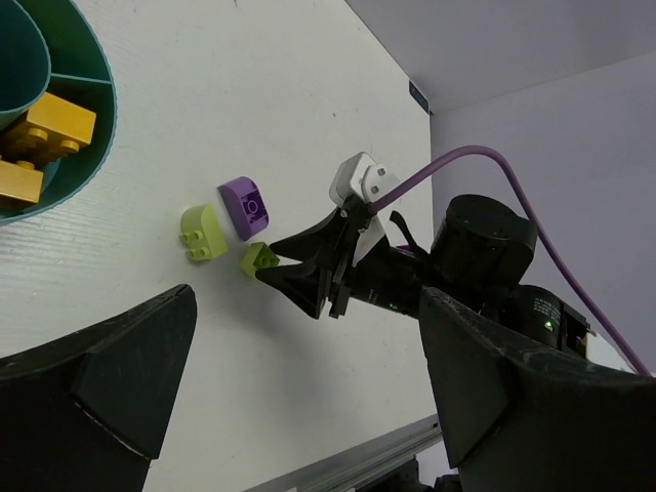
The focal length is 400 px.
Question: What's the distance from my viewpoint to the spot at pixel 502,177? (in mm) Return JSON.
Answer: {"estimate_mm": 883}

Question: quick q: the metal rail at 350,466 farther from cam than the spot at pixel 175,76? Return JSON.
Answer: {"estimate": true}

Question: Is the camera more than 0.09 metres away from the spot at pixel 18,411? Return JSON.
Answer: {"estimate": false}

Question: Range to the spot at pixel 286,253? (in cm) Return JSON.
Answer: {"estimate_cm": 42.8}

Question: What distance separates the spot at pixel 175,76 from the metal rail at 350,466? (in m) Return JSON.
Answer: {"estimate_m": 0.530}

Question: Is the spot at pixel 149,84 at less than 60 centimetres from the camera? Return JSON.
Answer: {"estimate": true}

